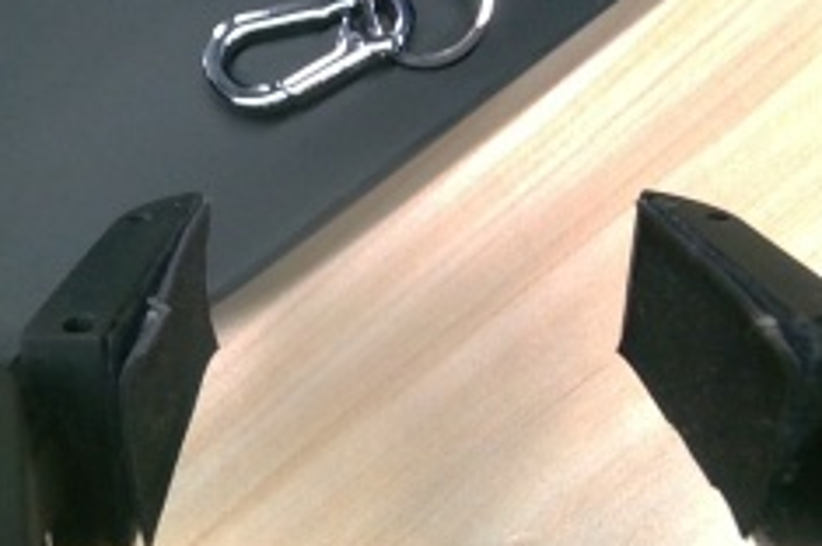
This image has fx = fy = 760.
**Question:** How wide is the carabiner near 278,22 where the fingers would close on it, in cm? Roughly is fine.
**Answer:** From the image, the width of the carabiner near 278,22 is estimated at 2 cm.

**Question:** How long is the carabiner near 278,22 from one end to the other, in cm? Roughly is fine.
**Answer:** The longest side of the carabiner near 278,22 is approximately 5 cm.

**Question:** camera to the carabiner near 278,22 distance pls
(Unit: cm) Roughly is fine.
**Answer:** The carabiner near 278,22 sits 17 cm from the camera.

